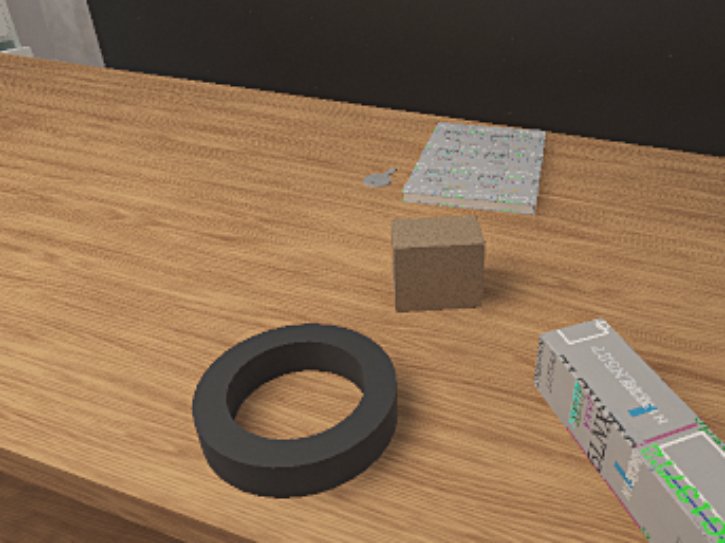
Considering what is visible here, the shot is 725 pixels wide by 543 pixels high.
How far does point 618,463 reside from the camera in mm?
302

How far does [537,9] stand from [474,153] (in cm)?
31.8

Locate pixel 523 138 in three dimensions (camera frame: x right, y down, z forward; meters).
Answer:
(0.175, -0.145, 0.674)

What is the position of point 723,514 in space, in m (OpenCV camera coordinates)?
(0.153, 0.103, 0.253)

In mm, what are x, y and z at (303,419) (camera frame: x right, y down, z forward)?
(-33, 85, 374)

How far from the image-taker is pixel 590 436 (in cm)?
32.4

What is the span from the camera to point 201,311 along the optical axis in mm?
466

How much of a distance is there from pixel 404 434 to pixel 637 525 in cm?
13.0

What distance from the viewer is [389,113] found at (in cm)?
77.9

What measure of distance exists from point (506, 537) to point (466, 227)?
0.209 metres

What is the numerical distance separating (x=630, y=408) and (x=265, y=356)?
0.690 feet

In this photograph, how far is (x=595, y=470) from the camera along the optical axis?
0.326m

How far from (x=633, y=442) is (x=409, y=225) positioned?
0.214 m

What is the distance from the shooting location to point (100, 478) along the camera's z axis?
0.352 meters

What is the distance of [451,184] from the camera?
59.0cm

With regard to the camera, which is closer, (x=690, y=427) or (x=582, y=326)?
(x=690, y=427)

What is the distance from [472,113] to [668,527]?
77.0 cm

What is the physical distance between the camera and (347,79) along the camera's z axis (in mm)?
1020

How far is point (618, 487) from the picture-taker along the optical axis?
0.307 metres
